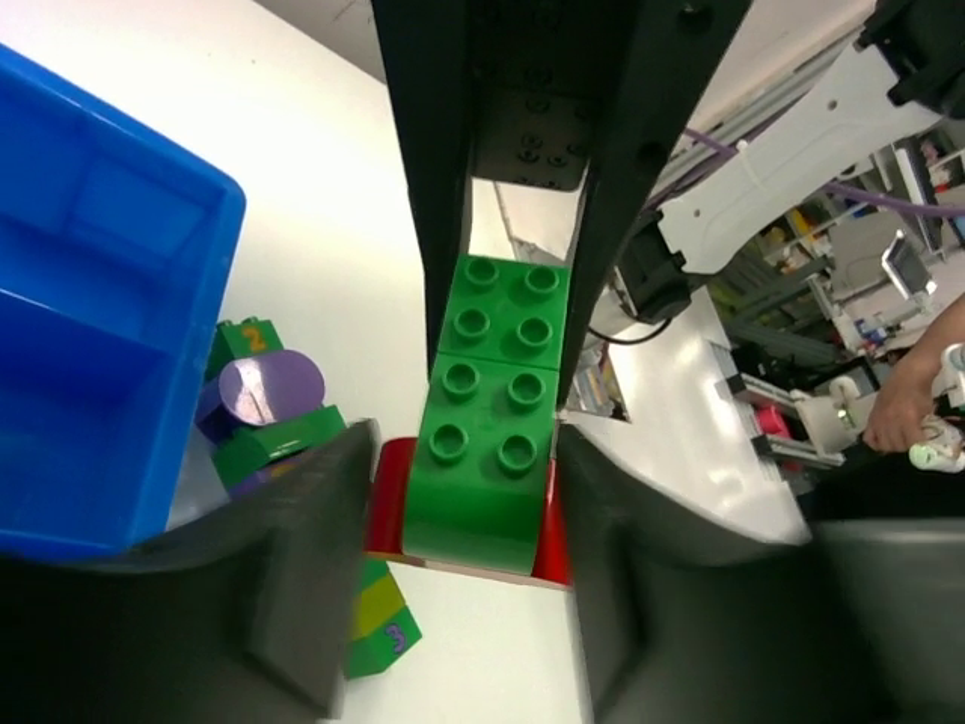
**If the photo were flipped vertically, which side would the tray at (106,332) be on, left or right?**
left

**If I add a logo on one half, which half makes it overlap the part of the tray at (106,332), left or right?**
left

